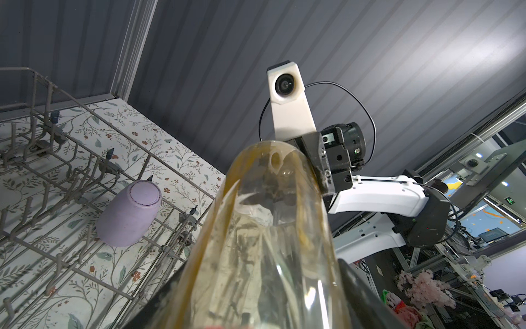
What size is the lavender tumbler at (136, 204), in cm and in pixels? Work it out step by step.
Actual size ≈ 12.1 cm
Edges: (107, 243), (153, 183)
Size in pixels = sqrt((153 - 107)^2 + (243 - 183)^2) = 76 px
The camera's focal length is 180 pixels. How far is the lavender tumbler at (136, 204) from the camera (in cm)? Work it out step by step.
Distance from the camera = focal length * actual size / size in pixels = 180 * 12.1 / 76 = 28.7 cm
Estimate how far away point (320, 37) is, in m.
0.526
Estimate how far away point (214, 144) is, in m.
0.718
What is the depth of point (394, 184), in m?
0.344
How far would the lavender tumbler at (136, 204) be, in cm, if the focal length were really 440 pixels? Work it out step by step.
Distance from the camera = focal length * actual size / size in pixels = 440 * 12.1 / 76 = 70.1 cm
